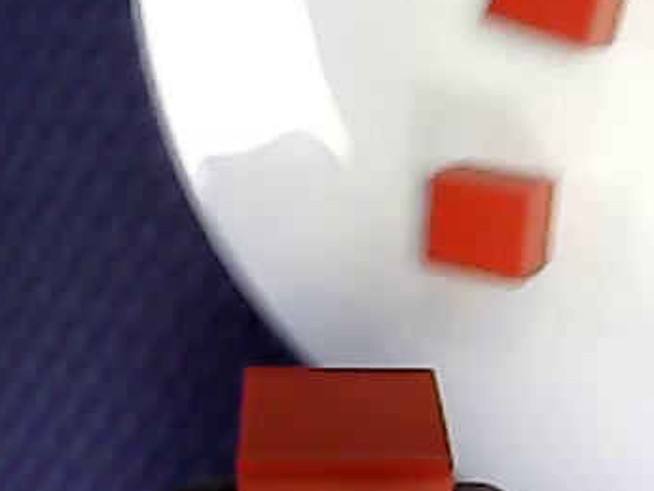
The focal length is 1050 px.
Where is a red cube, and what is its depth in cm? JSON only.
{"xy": [488, 217], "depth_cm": 21.7}
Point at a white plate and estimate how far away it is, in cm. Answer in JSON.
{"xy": [647, 391], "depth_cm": 22.4}
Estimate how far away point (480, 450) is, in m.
0.231
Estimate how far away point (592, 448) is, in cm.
22.5
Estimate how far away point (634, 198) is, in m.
0.224
